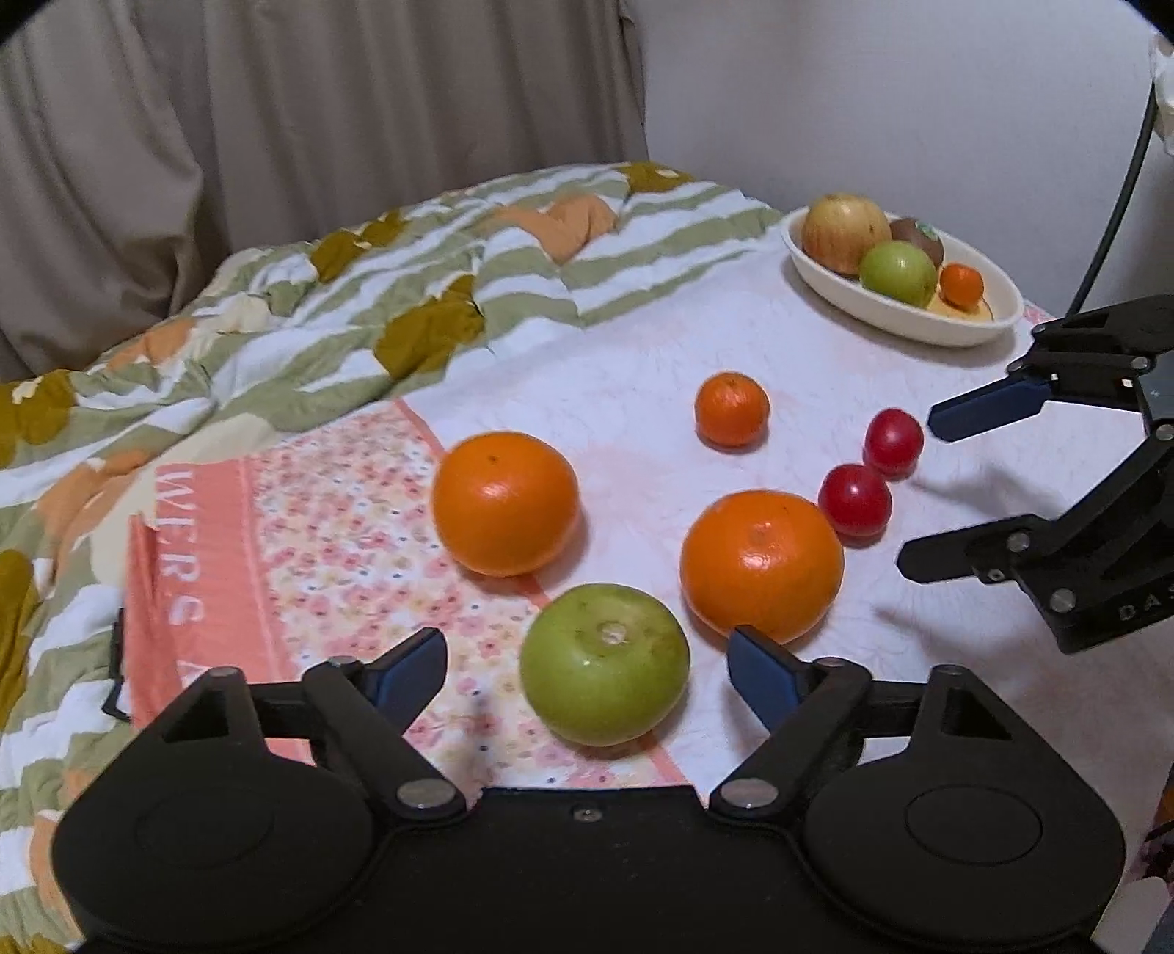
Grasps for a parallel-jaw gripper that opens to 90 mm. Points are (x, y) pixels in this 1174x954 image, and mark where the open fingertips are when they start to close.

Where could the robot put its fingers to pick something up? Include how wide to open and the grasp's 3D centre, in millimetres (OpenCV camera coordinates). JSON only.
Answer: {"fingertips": [[668, 410], [794, 430]], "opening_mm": 63, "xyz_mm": [70, -45, 260]}

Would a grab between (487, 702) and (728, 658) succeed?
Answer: Yes

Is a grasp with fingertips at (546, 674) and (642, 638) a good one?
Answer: No

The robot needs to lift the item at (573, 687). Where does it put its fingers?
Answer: [[497, 693], [720, 664]]

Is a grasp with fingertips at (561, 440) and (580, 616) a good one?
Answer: No

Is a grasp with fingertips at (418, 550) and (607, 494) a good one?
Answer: Yes

